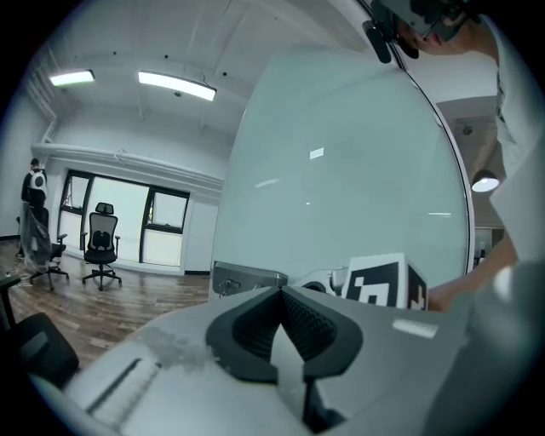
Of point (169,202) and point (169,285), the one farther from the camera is point (169,202).
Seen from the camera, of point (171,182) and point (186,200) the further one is point (186,200).
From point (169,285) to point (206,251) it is 0.94 m.
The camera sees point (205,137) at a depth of 2.22 m.
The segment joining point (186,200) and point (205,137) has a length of 1.38 m.
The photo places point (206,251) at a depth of 2.36 m.
